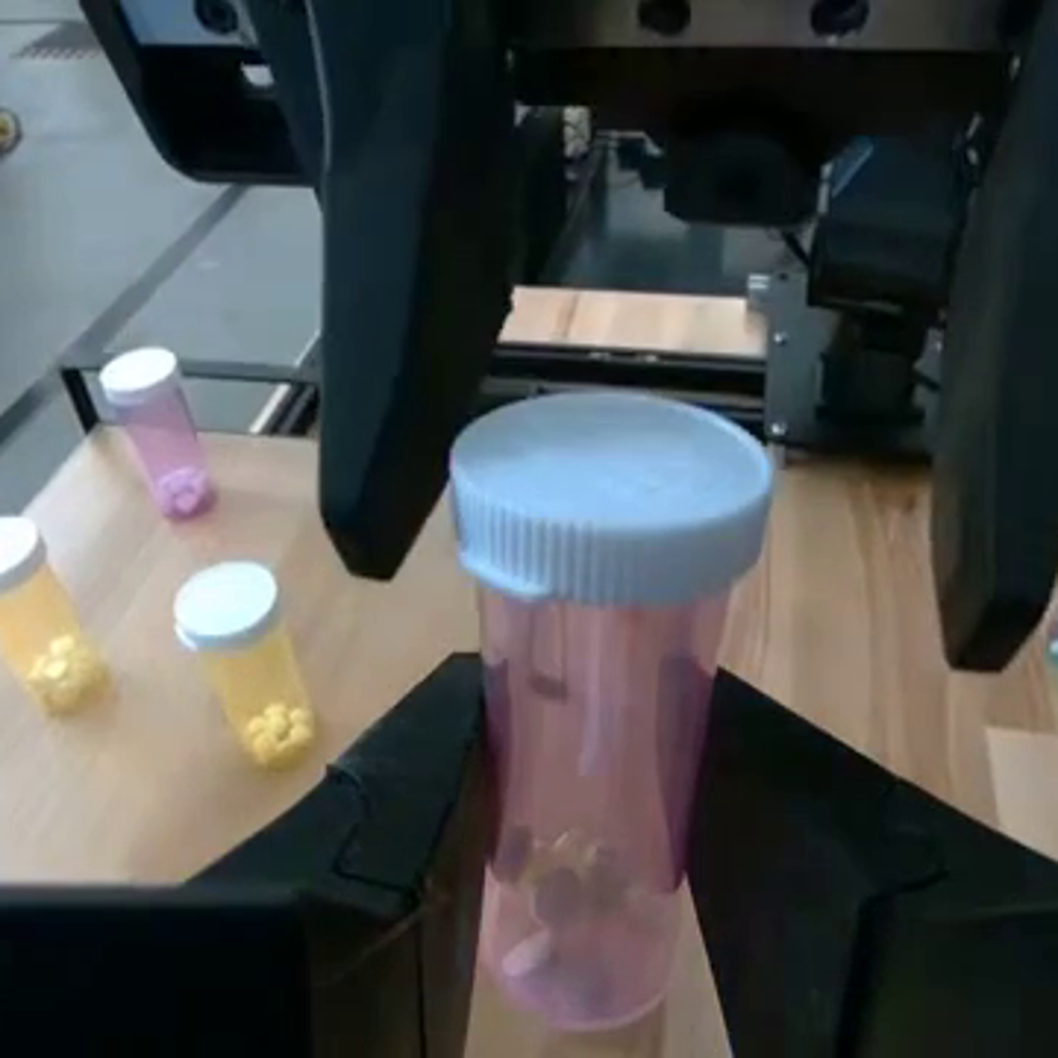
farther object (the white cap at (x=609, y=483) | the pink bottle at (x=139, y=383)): the pink bottle
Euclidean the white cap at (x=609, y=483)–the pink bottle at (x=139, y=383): 29 centimetres
